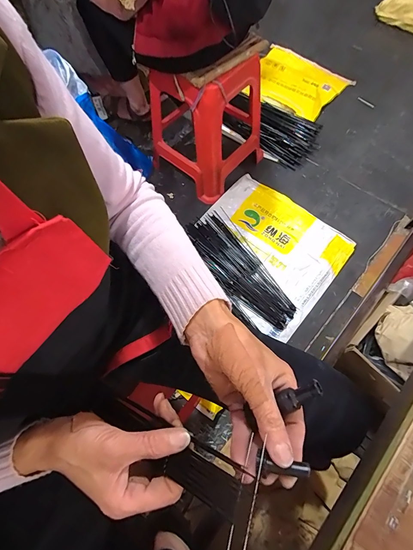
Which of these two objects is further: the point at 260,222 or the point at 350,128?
the point at 350,128

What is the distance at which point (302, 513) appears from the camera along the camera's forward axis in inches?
31.75

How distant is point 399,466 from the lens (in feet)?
0.839

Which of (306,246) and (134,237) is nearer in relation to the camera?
(134,237)

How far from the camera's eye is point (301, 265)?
3.676 feet

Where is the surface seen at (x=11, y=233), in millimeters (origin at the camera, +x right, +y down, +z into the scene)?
(-126, -27, 189)

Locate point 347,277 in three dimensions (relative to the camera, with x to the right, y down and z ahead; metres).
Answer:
(0.526, 0.009, 1.100)

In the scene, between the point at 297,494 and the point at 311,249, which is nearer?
the point at 297,494

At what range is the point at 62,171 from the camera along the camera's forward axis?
20.3 cm

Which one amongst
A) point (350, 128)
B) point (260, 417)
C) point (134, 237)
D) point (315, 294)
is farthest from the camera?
point (350, 128)

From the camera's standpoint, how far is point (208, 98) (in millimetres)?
916

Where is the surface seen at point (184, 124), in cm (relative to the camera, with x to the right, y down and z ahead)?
(-10.7, -74.2, 144.6)

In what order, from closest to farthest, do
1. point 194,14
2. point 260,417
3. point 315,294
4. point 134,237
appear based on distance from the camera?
point 260,417
point 134,237
point 194,14
point 315,294

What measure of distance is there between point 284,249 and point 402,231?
47.9cm

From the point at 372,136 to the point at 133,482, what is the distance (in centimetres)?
164.3

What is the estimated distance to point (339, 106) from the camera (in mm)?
1452

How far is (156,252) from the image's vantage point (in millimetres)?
341

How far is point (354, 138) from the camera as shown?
1.370 m

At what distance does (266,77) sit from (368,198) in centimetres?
84.7

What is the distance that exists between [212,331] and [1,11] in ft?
0.848

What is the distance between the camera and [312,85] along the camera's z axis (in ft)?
4.846

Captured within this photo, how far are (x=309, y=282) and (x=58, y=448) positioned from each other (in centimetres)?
99.5

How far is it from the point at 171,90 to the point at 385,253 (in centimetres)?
96.5
